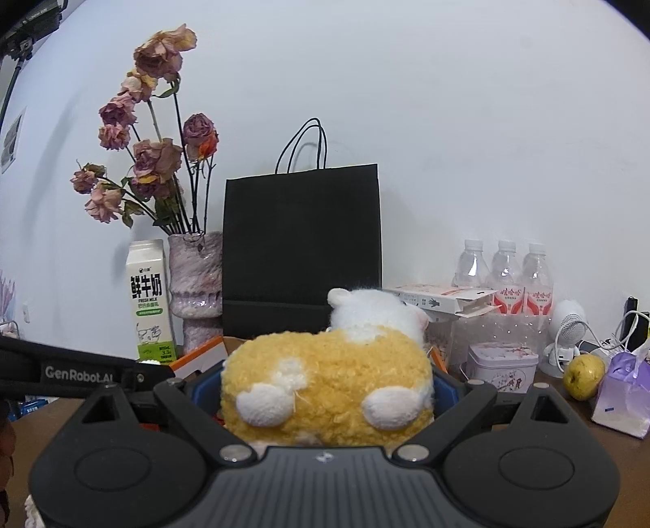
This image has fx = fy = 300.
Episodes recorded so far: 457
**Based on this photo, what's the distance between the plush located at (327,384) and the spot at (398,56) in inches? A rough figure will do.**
About 24 in.

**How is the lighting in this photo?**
The scene is evenly and fairly brightly lit, with the white wall looking pale and most objects clear.

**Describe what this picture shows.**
A yellow and white plush toy sits on a cluttered table behind a black gripper, with a black paper bag, a vase of dried-looking flowers, a carton, plastic bottles and other items against a white wall.

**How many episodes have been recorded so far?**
So far, 457 episodes have been recorded.

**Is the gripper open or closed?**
The gripper looks open, with its two black jaws spread apart.

